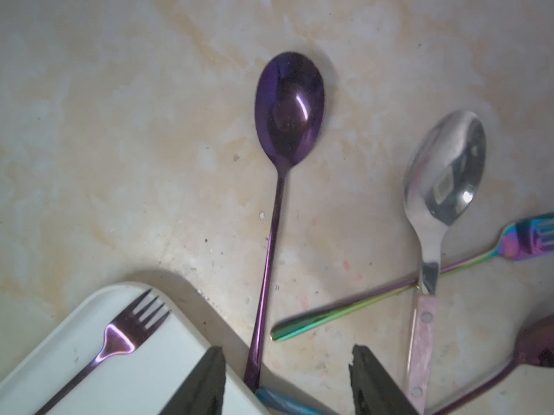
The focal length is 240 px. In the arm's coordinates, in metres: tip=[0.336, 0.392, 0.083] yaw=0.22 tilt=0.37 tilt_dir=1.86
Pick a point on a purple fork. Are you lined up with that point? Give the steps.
Purple fork: at (131, 331)
Where the gripper would land: (295, 280)
Error right in the picture ≈ -0.103 m
Error up in the picture ≈ -0.028 m
Picture right, in the arm's axes = (cos(yaw), sin(yaw)) = (cos(0.22), sin(0.22)) = (0.976, 0.218)
Picture up, in the arm's axes = (-sin(yaw), cos(yaw)) = (-0.218, 0.976)
Move = error right × picture right + error up × picture up = -0.103 × (0.976, 0.218) + (-0.028) × (-0.218, 0.976) = (-0.094, -0.050) m
New position = tip + move = (0.336, 0.392) + (-0.094, -0.050) = (0.242, 0.342) m
Distance to move = √((-0.094)² + (-0.050)²) = 0.106 m
Lined up (within 0.02 m)? 0.106 ≥ 0.02, so no
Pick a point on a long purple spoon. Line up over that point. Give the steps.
Long purple spoon: at (290, 108)
Where the gripper would land: (295, 280)
Error right in the picture ≈ -0.004 m
Error up in the picture ≈ 0.096 m
Picture right, in the arm's axes = (cos(yaw), sin(yaw)) = (cos(0.22), sin(0.22)) = (0.976, 0.218)
Picture up, in the arm's axes = (-sin(yaw), cos(yaw)) = (-0.218, 0.976)
Move = error right × picture right + error up × picture up = -0.004 × (0.976, 0.218) + 0.096 × (-0.218, 0.976) = (-0.025, 0.093) m
New position = tip + move = (0.336, 0.392) + (-0.025, 0.093) = (0.311, 0.485) m
Distance to move = √((-0.025)² + 0.093²) = 0.096 m
Lined up already (within 0.02 m)? 0.096 ≥ 0.02, so no
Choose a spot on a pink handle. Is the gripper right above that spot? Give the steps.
Pink handle: at (422, 344)
Where the gripper would land: (295, 280)
Error right in the picture ≈ 0.080 m
Error up in the picture ≈ -0.035 m
Picture right, in the arm's axes = (cos(yaw), sin(yaw)) = (cos(0.22), sin(0.22)) = (0.976, 0.218)
Picture up, in the arm's axes = (-sin(yaw), cos(yaw)) = (-0.218, 0.976)
Move = error right × picture right + error up × picture up = 0.080 × (0.976, 0.218) + (-0.035) × (-0.218, 0.976) = (0.086, -0.017) m
New position = tip + move = (0.336, 0.392) + (0.086, -0.017) = (0.422, 0.375) m
Distance to move = √(0.086² + (-0.017)²) = 0.088 m
Lined up (within 0.02 m)? 0.088 ≥ 0.02, so no
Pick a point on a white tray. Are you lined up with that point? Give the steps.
White tray: at (64, 342)
Where the gripper would land: (295, 280)
Error right in the picture ≈ -0.155 m
Error up in the picture ≈ -0.041 m
Picture right, in the arm's axes = (cos(yaw), sin(yaw)) = (cos(0.22), sin(0.22)) = (0.976, 0.218)
Picture up, in the arm's axes = (-sin(yaw), cos(yaw)) = (-0.218, 0.976)
Move = error right × picture right + error up × picture up = -0.155 × (0.976, 0.218) + (-0.041) × (-0.218, 0.976) = (-0.142, -0.074) m
New position = tip + move = (0.336, 0.392) + (-0.142, -0.074) = (0.194, 0.318) m
Distance to move = √((-0.142)² + (-0.074)²) = 0.160 m
Lined up (within 0.02 m)? 0.160 ≥ 0.02, so no
